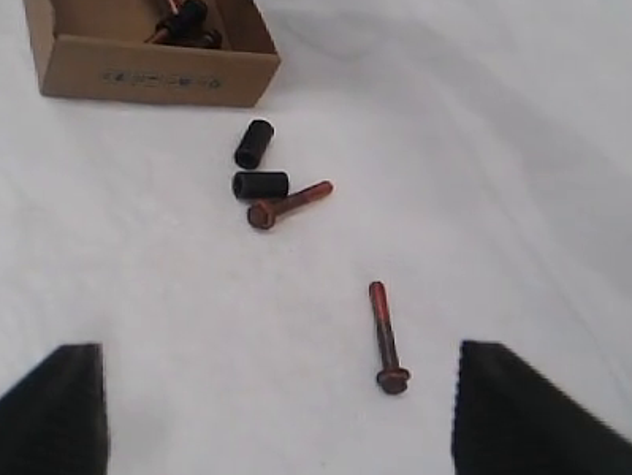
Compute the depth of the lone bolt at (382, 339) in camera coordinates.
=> Roughly 489 millimeters.
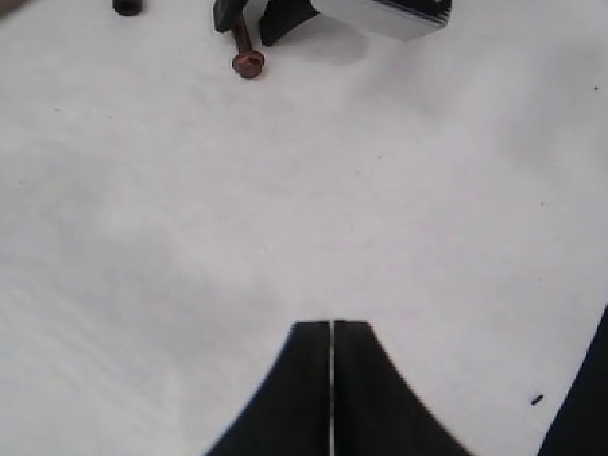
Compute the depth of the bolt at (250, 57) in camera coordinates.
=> Roughly 414 millimeters.
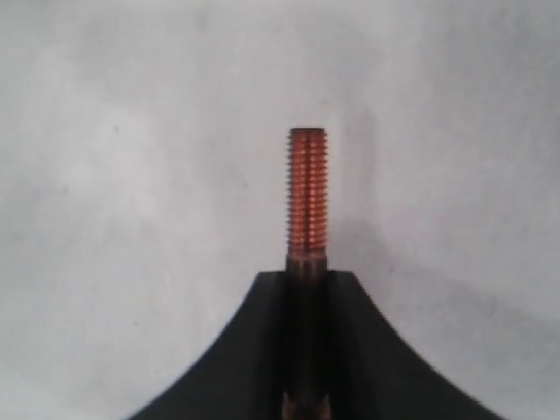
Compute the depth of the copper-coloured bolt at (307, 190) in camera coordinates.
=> Roughly 111 millimeters.
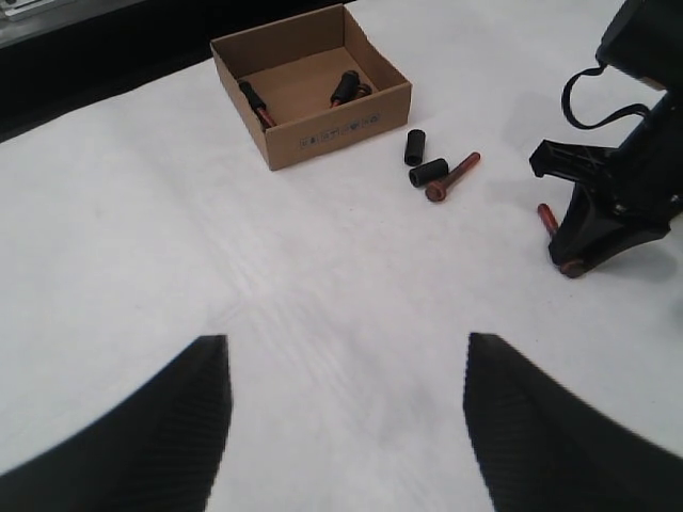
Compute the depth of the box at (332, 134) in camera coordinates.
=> Roughly 502 millimeters.
